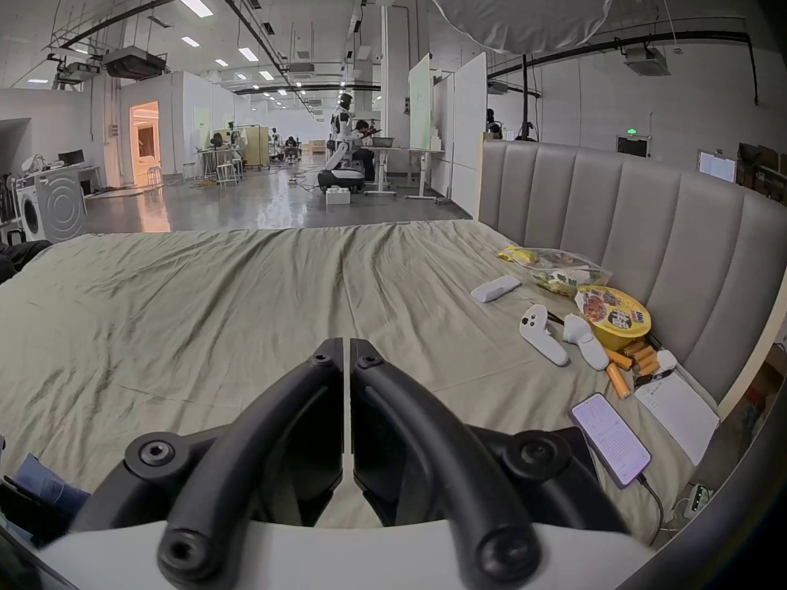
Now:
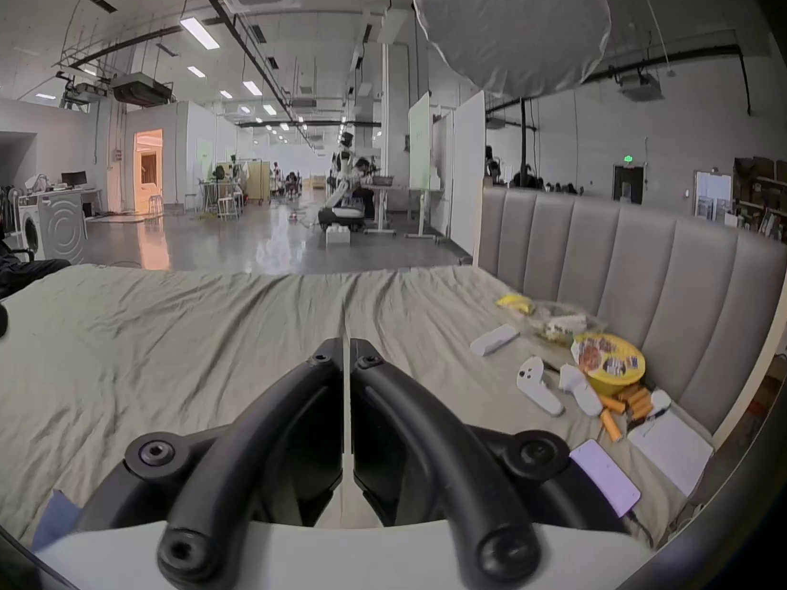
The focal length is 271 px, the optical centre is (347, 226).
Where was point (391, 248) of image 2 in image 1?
[391, 208]
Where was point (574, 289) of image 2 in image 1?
[577, 243]
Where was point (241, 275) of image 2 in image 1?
[238, 231]
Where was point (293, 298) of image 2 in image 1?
[290, 249]
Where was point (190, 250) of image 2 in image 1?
[190, 217]
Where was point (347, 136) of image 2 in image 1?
[346, 98]
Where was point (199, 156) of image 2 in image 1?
[196, 125]
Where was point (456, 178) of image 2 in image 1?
[457, 139]
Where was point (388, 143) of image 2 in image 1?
[388, 106]
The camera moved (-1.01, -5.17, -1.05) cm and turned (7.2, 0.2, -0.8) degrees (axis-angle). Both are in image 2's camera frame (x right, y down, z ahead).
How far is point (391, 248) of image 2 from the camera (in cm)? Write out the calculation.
Same point in image 1: (391, 208)
Lens distortion: small
With the camera's turn undone = (391, 208) rotated by (-7.2, -0.2, 0.8) degrees = (390, 243)
Parallax in y = 243 − 248 = -5 px, too small to triangulate
Estimated depth ≈ 336.8 cm
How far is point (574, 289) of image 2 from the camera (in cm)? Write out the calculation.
Same point in image 1: (577, 243)
Lens distortion: too large to triangulate
Estimated depth ≈ 54.8 cm
